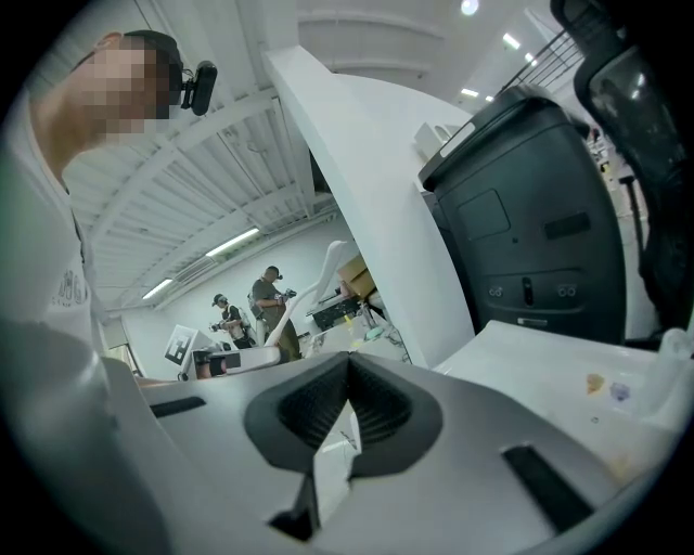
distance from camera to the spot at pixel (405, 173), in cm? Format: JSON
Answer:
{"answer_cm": 50}
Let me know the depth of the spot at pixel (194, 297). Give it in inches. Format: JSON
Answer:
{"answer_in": 134}
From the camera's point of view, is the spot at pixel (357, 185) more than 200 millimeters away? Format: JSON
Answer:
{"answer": true}
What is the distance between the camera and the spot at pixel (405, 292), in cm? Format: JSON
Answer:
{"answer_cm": 49}
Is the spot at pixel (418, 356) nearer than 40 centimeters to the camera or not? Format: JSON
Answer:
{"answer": false}
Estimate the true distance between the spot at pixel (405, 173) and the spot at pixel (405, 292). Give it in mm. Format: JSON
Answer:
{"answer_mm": 408}
